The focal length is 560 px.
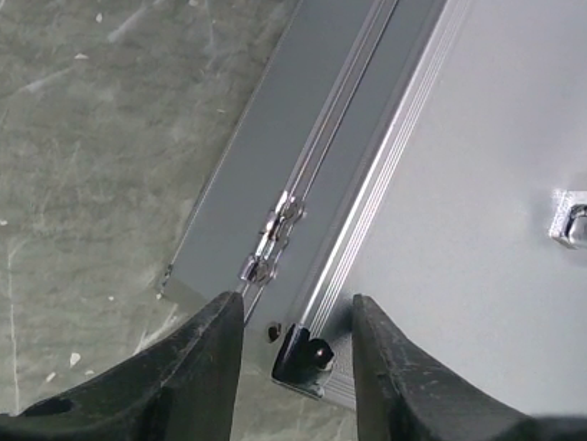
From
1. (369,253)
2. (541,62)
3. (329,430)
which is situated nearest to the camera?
(369,253)

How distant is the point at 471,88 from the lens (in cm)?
16.5

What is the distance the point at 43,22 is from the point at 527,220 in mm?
226

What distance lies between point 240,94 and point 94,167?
0.275ft

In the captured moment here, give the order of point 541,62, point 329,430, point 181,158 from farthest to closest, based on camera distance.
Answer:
point 329,430, point 181,158, point 541,62

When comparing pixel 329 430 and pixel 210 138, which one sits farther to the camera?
pixel 329 430

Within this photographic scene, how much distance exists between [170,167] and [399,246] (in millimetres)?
164

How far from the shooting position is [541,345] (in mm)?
182

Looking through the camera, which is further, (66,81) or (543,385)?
(66,81)

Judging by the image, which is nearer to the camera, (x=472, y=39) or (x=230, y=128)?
(x=472, y=39)

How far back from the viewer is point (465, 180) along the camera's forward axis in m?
0.165

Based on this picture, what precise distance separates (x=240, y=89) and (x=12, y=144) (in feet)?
0.371

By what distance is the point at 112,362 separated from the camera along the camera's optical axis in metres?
0.098

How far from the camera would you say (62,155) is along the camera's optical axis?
26.8 centimetres

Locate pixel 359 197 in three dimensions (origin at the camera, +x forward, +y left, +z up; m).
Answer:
(0.152, -0.018, 0.006)

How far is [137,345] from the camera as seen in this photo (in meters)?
0.107

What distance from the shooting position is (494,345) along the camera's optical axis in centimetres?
17.3

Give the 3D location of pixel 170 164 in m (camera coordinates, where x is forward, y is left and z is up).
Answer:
(0.288, 0.062, 0.028)

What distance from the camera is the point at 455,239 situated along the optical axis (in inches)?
6.48

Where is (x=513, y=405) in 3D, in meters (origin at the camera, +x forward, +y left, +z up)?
(0.075, -0.030, -0.026)

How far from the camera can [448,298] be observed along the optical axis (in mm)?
165

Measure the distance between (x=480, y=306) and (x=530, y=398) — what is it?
0.311 ft

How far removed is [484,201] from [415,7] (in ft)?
0.208
